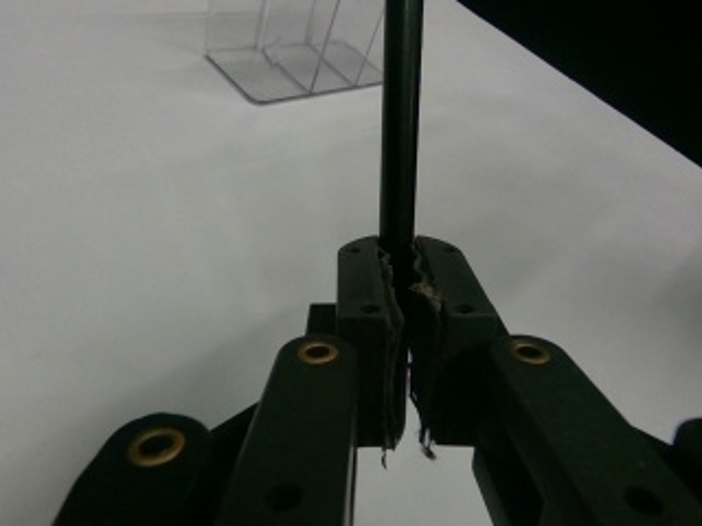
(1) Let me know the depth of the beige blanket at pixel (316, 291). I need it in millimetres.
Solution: not in frame
(2) Can the camera see the thin black rod right now? True or false?
Solution: true
(3) How far is the spot at pixel (185, 303) located from the spot at pixel (104, 88), in millimetres?
Solution: 140 millimetres
(4) How far into the scene is the spot at pixel (130, 141), counting from the camera, in millimetres?
Solution: 226 millimetres
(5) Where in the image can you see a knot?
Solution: knot not found
